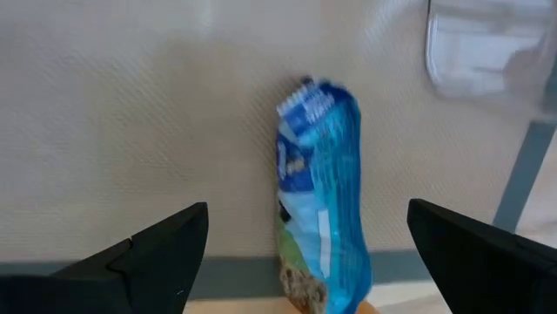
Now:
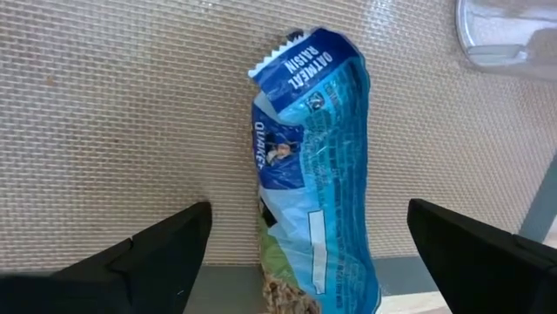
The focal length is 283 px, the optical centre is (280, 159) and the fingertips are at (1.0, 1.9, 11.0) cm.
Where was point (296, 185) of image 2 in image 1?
[308, 190]
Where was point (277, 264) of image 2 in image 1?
[292, 254]
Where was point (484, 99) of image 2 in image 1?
[451, 121]
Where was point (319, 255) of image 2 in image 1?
[325, 246]
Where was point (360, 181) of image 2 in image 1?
[356, 187]
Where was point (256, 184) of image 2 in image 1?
[272, 189]
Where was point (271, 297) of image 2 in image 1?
[287, 281]
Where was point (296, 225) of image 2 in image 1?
[307, 221]
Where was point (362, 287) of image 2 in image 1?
[359, 272]
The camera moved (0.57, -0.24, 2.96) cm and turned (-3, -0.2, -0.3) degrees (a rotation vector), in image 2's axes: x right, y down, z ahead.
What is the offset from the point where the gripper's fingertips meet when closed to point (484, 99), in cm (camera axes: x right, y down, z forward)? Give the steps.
Match in image 1: (451, 121)
Lens distortion: small
With the camera's turn undone = (451, 121) rotated by (3, 0.2, 0.3) degrees = (454, 107)
Parallax in x = 454 - 484 = -30 px
Pixels from centre = 454 - 280 = 174 px
Depth = (focal length * move right - pixels from centre * move ahead) / parallax = (283 * 0.57 - 174 * 2.96) / (-30) = (161.31 - 515.04) / (-30) = -353.73 / (-30) = 11.8 cm
Right of the camera = (x - centre x) * depth / focal length = (484 - 280) * 11.8 / 283 = 8.5 cm
Down from the camera = (y - centre y) * depth / focal length = (99 - 159) * 11.8 / 283 = -2.5 cm
From the fingertips = (right, down, depth) - fingertips = (8.5, -2.5, 11.8) - (1.0, 1.9, 11.0) = (7.5, -4.4, 0.8) cm
Between the fingers? no
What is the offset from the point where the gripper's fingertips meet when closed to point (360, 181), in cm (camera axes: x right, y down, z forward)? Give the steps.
Match in image 1: (356, 187)
Lens distortion: small, but the parallax is too slight for a reliable depth
Depth ≈ 9.0 cm
Right of the camera = (x - centre x) * depth / focal length = (360 - 280) * 9.0 / 283 = 2.5 cm
Down from the camera = (y - centre y) * depth / focal length = (181 - 159) * 9.0 / 283 = 0.7 cm
From the fingertips = (right, down, depth) - fingertips = (2.5, 0.7, 9.0) - (1.0, 1.9, 11.0) = (1.5, -1.2, -2.0) cm
Between the fingers? maybe
